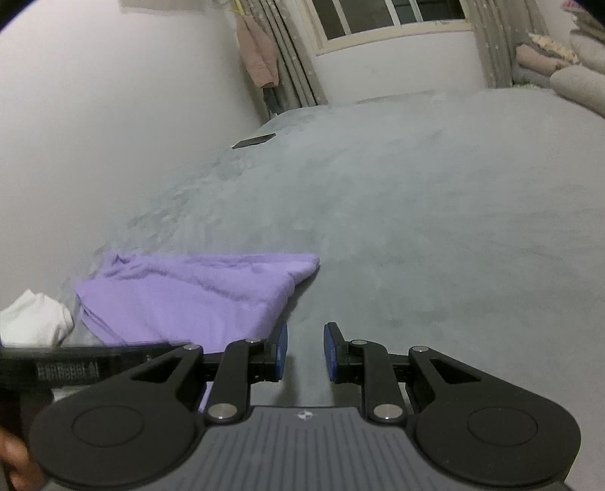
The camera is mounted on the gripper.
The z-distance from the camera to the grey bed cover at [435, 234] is 0.233m.
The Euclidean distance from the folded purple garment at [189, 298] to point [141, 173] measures 1.374m.
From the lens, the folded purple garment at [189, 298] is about 0.256m away.
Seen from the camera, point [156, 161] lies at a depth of 1.366m.
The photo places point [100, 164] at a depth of 1.043m.
